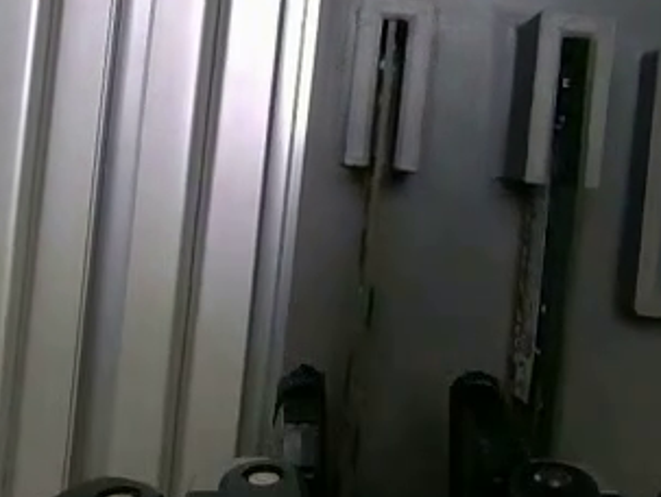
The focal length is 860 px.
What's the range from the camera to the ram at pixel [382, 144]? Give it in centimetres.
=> Roughly 17 cm from the viewpoint.
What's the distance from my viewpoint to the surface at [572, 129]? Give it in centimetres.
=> The surface at [572, 129] sits about 17 cm away.
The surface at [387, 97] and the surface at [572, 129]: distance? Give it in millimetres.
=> Approximately 38 mm.
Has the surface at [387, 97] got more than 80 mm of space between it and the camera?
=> yes
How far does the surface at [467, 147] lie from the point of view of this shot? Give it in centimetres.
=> That's 19 cm.
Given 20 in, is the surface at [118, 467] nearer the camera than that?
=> yes
